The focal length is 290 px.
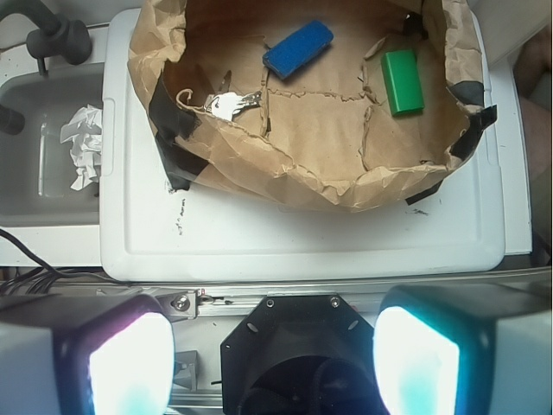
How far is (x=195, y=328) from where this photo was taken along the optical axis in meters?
0.283

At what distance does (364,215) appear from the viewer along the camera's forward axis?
28.3 centimetres

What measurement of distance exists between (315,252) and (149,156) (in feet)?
0.646

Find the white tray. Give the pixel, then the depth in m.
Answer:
[302,238], 0.283 m

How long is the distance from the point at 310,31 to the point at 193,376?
1.181 feet

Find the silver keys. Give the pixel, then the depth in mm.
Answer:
[232, 103], 286 mm

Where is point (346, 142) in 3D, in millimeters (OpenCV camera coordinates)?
(86, -71, 289)

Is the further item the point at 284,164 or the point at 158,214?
the point at 158,214

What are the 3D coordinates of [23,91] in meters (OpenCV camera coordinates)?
(-0.289, -0.146, 0.315)

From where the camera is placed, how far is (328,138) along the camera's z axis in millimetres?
290

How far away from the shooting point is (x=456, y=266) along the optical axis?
10.89 inches

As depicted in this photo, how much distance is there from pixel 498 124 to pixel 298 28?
0.781 ft

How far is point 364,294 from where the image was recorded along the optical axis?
0.913 feet

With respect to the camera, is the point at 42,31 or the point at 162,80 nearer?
the point at 162,80

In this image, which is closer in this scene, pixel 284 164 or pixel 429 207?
pixel 284 164

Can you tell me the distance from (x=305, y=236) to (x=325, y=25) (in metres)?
0.224

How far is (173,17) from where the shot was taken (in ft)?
0.617

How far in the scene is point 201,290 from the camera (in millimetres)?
283

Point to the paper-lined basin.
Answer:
[285, 185]

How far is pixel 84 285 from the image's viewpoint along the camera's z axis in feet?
0.963
